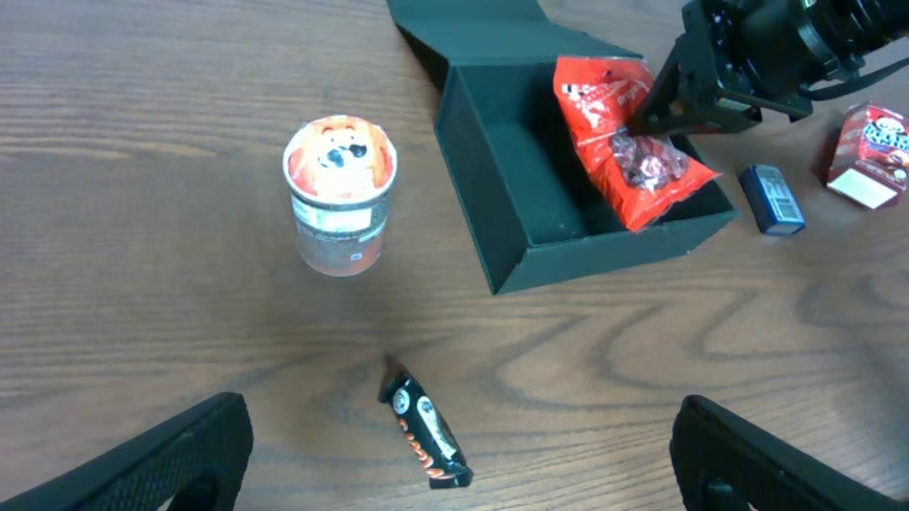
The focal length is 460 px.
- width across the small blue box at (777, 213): 1.7 inches
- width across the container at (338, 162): 2.3 inches
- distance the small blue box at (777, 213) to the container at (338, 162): 17.3 inches
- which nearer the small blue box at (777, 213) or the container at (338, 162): the container
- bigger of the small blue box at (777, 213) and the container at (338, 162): the container
